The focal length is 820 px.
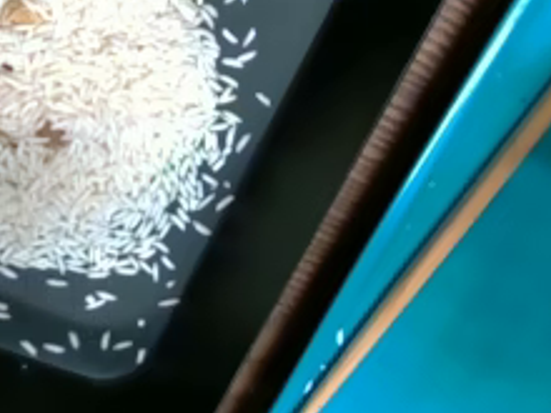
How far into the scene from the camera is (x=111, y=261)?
9.91 inches

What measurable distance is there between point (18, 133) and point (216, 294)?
0.079 meters

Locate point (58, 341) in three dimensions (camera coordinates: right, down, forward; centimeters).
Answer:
(-7.0, 4.3, 25.7)

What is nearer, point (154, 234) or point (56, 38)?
point (56, 38)

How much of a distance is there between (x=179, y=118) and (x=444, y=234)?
0.099 metres

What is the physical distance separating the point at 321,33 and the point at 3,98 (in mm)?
95

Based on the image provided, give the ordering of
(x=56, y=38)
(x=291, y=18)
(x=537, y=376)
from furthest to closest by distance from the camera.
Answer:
1. (x=537, y=376)
2. (x=291, y=18)
3. (x=56, y=38)

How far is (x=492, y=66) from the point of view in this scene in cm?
26.3

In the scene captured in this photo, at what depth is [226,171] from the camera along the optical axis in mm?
252

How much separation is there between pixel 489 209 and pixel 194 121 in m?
0.106

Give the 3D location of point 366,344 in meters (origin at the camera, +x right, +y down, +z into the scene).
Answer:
(0.029, 0.046, 0.287)

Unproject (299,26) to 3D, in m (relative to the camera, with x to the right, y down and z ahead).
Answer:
(0.006, -0.054, 0.243)

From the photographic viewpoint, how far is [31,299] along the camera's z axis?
0.249 meters

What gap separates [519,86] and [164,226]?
0.121 metres

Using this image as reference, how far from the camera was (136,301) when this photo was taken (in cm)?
26.0

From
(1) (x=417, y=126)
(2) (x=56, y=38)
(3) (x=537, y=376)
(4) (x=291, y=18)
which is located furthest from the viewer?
(3) (x=537, y=376)

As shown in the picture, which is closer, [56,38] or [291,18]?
[56,38]

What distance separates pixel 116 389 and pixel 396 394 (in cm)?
10.0

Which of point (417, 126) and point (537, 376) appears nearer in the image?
point (417, 126)

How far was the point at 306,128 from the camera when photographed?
9.63 inches

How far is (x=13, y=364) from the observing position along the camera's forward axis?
25.3cm

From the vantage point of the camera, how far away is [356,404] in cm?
29.7

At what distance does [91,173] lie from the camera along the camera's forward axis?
235 mm
